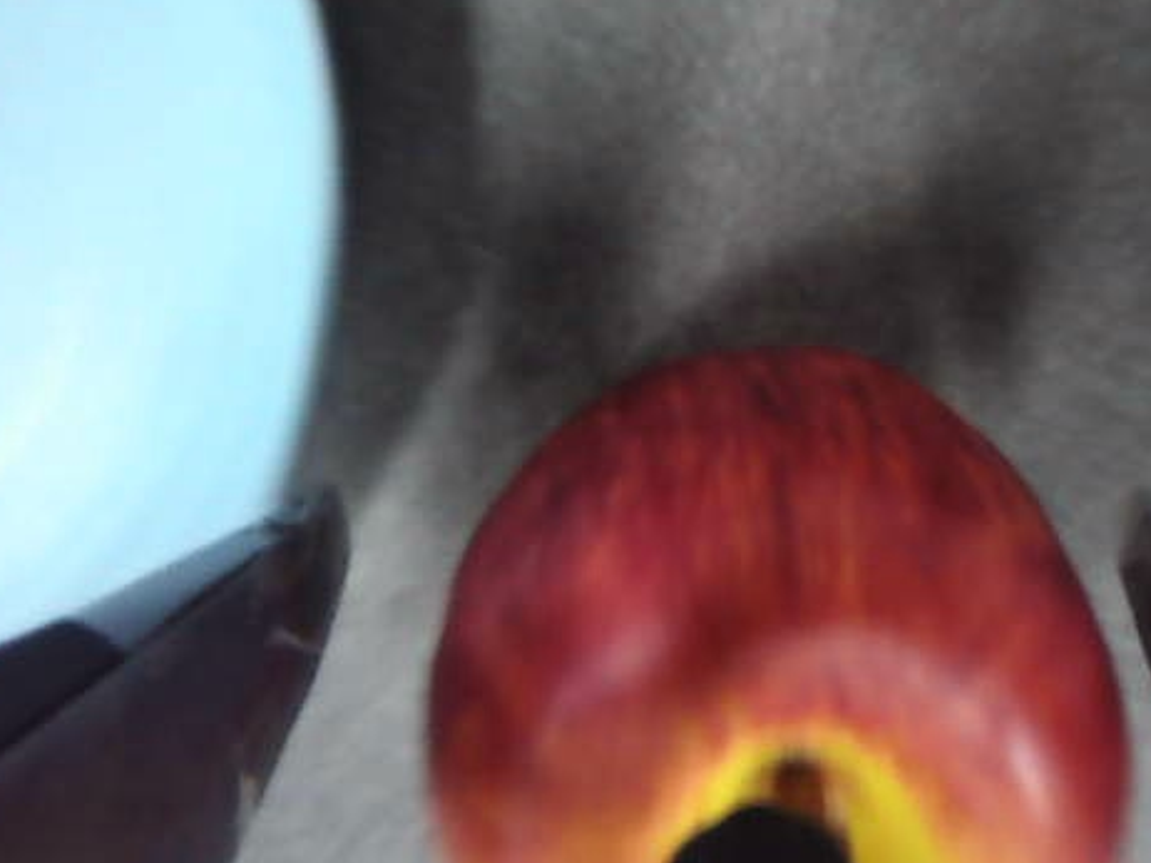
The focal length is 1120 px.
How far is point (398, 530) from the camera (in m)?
0.16
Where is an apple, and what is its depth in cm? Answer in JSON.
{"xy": [784, 630], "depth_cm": 9.2}
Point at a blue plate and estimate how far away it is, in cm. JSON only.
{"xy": [103, 155], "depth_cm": 14.7}
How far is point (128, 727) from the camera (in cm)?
9.0
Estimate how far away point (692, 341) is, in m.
0.16
